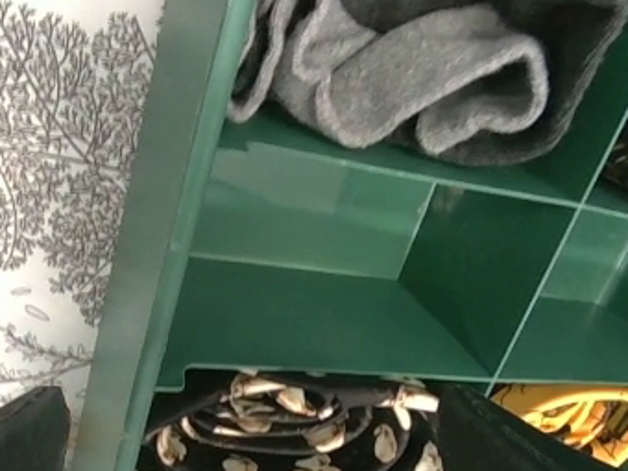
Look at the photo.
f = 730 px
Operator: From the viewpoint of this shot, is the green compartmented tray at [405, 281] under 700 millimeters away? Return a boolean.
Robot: True
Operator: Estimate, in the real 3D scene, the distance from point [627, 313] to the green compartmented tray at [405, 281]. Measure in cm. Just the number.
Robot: 11.1
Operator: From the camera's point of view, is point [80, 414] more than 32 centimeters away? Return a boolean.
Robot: False
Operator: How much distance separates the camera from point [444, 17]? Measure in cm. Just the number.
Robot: 18.6
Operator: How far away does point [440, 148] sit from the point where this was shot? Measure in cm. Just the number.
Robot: 19.2
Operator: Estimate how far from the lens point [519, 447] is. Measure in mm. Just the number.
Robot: 104
